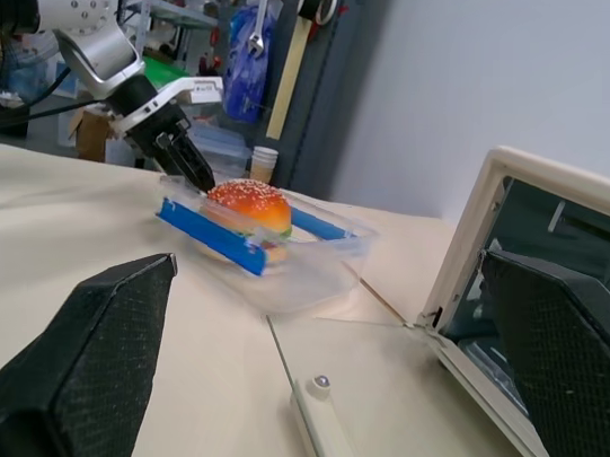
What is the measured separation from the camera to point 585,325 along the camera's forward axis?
65 mm

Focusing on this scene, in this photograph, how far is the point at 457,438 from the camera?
0.946ft

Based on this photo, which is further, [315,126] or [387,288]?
[315,126]

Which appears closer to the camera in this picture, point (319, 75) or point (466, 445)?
point (466, 445)

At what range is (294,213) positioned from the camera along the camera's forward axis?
491mm

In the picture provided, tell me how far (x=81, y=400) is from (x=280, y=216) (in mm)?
371

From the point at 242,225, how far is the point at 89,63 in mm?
203

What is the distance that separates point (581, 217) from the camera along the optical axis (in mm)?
330

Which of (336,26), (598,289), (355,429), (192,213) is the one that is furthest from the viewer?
(336,26)

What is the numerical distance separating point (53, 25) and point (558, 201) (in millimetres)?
425

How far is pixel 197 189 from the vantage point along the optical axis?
1.398 ft

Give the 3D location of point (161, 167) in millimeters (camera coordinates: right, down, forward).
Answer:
(-144, -62, 451)

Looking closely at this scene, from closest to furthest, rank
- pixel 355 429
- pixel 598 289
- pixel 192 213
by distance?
pixel 598 289 → pixel 355 429 → pixel 192 213

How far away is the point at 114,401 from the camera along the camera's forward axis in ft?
0.226

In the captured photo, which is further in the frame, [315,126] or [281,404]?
[315,126]

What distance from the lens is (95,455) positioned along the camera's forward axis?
2.46 inches

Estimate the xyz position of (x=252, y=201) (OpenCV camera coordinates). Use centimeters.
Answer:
(-5.0, -2.5, 41.9)

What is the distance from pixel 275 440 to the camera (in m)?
0.253

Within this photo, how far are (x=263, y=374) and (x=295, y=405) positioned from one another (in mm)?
56

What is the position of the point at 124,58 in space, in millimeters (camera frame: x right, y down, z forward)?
(-169, -160, 420)

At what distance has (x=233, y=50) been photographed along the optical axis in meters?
1.226

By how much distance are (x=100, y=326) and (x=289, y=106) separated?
1100mm

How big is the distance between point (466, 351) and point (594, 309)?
29.9 centimetres
